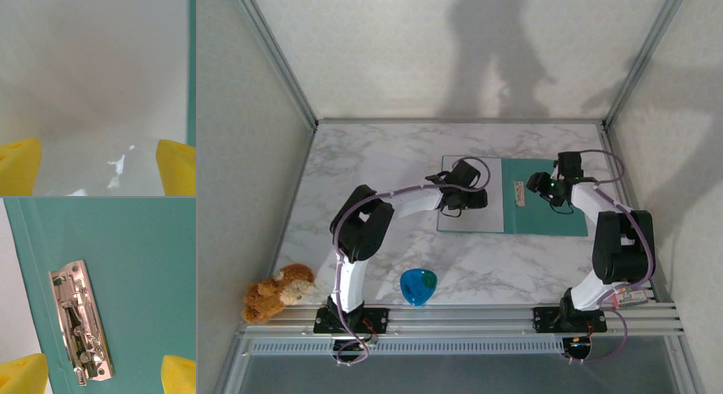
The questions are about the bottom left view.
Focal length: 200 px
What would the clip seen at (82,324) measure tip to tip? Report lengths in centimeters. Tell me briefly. The longest measurement of the clip seen at (82,324) is around 9.6 centimeters.
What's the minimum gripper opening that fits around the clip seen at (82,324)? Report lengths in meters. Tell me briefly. Measured across, the clip seen at (82,324) comes to 0.033 meters.
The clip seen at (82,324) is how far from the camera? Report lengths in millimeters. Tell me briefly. The camera is separated from the clip seen at (82,324) by 159 millimeters.
